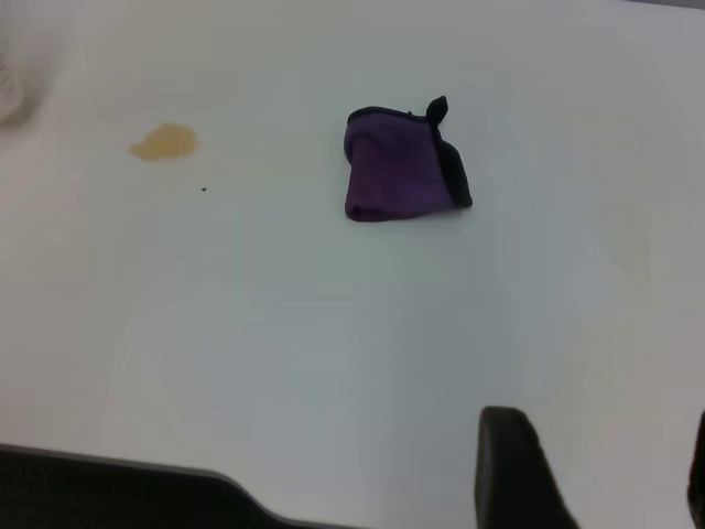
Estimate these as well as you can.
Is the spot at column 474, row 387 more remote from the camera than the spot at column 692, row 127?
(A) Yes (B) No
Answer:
B
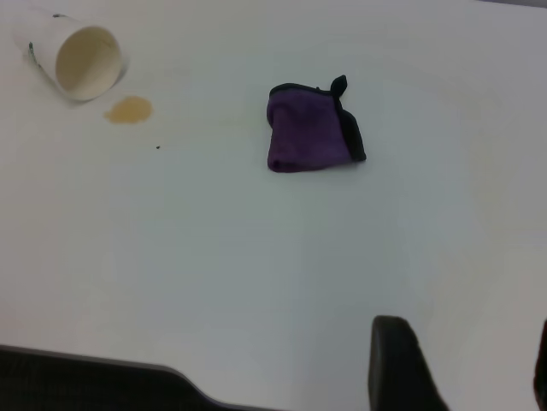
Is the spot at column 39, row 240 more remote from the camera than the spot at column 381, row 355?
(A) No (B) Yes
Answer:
B
